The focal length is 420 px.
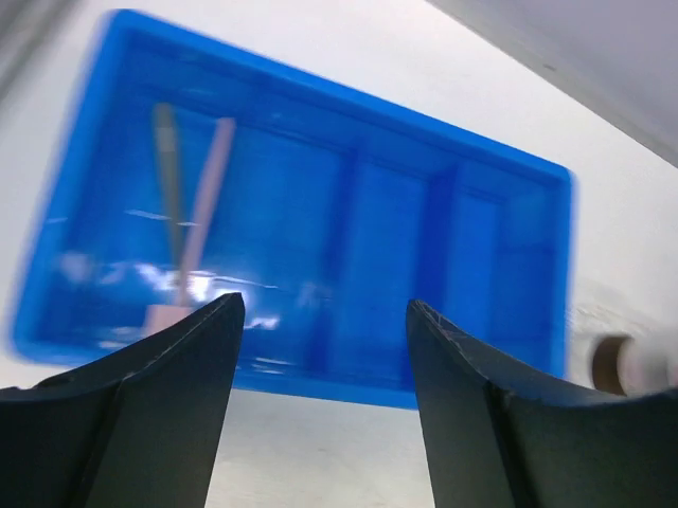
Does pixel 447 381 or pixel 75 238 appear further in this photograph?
pixel 75 238

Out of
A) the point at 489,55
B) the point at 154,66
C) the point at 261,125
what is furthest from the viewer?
the point at 489,55

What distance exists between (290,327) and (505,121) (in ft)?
1.010

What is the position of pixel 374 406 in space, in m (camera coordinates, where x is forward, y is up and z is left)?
(0.342, -0.122, -0.031)

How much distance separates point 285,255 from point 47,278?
16.0 centimetres

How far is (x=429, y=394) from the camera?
11.3 cm

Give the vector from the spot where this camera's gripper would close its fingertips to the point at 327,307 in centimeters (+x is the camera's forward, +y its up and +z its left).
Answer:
(18.5, -2.2, 0.2)

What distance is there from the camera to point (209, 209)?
31.0 centimetres

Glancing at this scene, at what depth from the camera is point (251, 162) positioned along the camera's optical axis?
0.329 m

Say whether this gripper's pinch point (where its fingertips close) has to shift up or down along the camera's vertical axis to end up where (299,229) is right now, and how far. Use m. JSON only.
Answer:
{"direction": "up", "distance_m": 0.041}

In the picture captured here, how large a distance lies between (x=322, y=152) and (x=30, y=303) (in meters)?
0.229

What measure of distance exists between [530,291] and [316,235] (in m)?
0.180

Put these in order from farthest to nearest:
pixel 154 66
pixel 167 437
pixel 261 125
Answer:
pixel 261 125 > pixel 154 66 > pixel 167 437

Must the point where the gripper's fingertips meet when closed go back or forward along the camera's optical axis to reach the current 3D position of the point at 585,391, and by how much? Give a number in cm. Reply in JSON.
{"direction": "back", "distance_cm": 7.8}

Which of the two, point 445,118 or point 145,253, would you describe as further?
point 445,118

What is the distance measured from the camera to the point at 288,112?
30.5 centimetres

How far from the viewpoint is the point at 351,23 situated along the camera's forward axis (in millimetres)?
384

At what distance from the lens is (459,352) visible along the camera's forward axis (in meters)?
0.093

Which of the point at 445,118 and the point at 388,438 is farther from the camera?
the point at 445,118

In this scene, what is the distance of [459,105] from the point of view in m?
0.412

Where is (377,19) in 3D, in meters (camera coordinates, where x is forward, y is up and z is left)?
(0.395, 0.229, -0.039)

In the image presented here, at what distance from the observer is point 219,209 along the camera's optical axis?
31.6 centimetres

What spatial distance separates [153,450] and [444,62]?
16.96 inches

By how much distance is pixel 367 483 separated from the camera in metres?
0.331

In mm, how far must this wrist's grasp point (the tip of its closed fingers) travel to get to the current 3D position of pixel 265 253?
182

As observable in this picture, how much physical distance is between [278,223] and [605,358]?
29.9cm

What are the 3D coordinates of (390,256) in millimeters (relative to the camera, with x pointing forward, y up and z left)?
(360, 2, -46)
